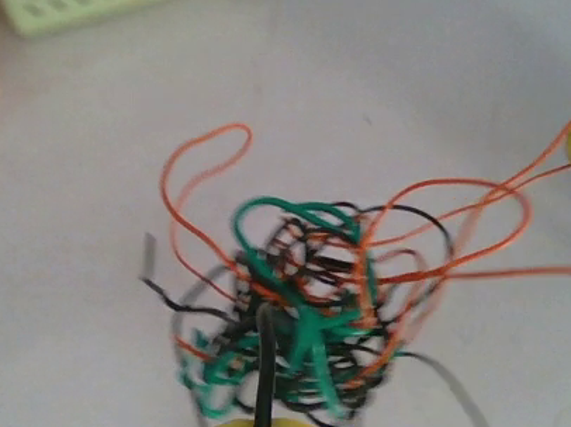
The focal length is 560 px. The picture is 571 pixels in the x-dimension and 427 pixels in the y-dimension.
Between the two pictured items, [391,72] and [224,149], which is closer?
[224,149]

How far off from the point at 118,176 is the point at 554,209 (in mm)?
279

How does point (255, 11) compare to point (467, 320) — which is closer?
point (467, 320)

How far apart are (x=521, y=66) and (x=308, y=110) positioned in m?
0.165

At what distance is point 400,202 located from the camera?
13.88 inches

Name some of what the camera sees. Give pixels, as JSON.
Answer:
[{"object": "black strand", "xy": [265, 378]}]

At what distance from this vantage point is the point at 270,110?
363mm

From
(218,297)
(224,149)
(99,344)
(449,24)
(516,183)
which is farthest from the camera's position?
(449,24)

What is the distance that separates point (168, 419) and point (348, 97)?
0.763 ft

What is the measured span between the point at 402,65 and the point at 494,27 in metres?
0.085

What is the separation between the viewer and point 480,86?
399 millimetres

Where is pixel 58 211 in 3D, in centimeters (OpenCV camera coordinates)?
(-13.2, -0.1, 31.3)

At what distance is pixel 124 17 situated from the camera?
0.372 meters

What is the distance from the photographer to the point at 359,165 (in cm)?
35.8

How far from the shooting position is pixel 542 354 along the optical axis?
0.329 meters

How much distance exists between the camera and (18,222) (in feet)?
1.007

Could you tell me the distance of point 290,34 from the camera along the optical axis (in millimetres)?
390

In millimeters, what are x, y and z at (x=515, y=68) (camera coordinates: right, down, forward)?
(165, -104, 411)
